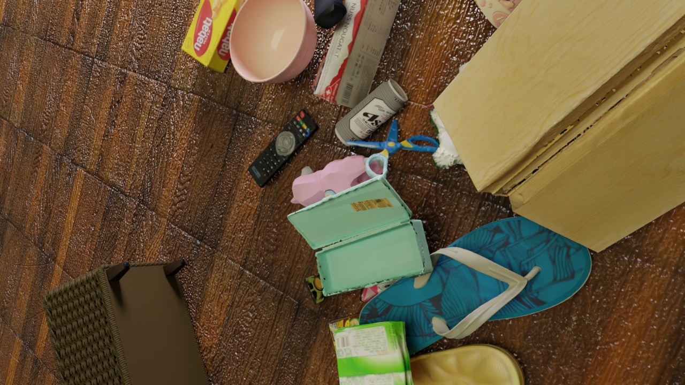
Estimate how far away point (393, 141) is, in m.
0.642
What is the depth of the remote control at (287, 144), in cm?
79.4
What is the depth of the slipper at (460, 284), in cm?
58.5
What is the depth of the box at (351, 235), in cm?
63.6
